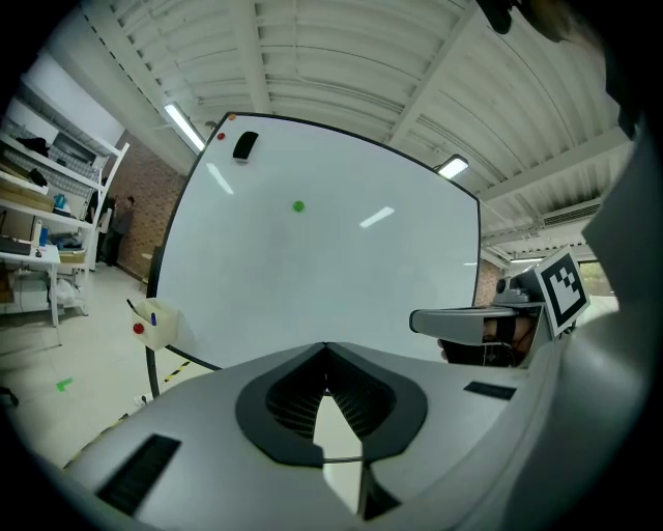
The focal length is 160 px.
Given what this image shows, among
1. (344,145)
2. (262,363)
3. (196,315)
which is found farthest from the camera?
(344,145)

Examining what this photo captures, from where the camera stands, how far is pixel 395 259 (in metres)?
0.475

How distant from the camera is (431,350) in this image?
486 millimetres

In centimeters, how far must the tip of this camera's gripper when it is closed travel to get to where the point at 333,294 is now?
32.8

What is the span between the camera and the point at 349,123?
1.466m

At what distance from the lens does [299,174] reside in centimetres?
44.0

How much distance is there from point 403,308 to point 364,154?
550 millimetres

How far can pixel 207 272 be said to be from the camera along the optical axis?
381 millimetres

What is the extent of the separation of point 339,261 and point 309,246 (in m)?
0.096

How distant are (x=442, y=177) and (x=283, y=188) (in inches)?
26.01

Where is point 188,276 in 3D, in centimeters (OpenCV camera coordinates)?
(-41.9, 3.7, 36.9)

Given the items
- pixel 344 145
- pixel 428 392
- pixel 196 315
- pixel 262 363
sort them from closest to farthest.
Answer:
pixel 428 392
pixel 262 363
pixel 196 315
pixel 344 145

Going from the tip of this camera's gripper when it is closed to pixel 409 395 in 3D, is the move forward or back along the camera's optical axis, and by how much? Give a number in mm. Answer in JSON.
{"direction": "back", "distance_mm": 70}

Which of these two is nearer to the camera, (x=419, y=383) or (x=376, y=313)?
(x=419, y=383)

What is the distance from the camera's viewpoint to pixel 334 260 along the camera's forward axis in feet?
1.450

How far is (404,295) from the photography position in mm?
474

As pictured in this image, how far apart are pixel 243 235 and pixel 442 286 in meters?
0.689

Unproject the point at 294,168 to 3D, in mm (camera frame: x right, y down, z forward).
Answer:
(-110, -298, 439)

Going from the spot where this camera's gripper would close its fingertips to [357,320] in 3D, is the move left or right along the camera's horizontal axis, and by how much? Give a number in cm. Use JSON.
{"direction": "right", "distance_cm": 7.5}

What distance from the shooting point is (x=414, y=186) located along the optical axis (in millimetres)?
510

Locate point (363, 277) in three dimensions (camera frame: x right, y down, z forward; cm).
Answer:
(9.8, 4.0, 45.3)

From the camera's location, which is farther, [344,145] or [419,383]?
[344,145]

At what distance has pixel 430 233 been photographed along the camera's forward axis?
1.663 ft

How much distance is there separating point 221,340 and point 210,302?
11.6 centimetres

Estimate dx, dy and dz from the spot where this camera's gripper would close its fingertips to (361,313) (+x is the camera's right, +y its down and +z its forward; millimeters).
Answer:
(84, 95, 337)

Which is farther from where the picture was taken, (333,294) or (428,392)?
(333,294)

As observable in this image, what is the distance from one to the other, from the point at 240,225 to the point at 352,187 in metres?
0.358
